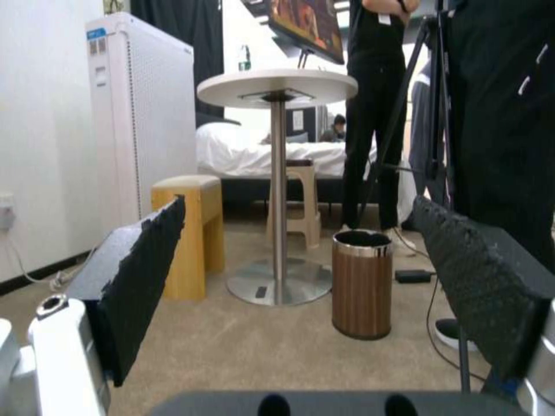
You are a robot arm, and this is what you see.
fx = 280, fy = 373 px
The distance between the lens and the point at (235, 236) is 231 cm.
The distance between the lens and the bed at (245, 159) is 262 cm.
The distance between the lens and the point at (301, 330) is 114 cm.
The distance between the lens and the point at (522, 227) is 66 cm.
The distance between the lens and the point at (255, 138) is 283 cm.
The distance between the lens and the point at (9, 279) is 145 cm.
